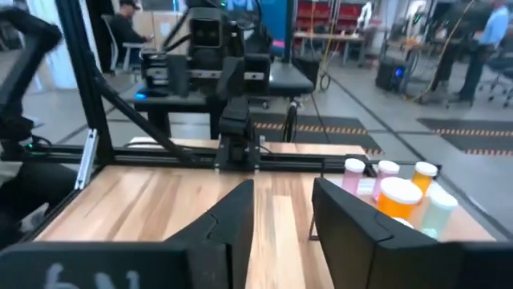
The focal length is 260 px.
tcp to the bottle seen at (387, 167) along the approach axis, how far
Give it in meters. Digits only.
0.237
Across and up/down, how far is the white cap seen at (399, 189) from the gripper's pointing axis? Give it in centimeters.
15.8 to the right, 10.5 down
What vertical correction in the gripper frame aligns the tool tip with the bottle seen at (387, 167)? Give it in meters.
0.103 down
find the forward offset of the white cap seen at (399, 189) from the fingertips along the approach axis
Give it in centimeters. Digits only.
17.9
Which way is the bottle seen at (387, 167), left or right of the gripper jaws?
right
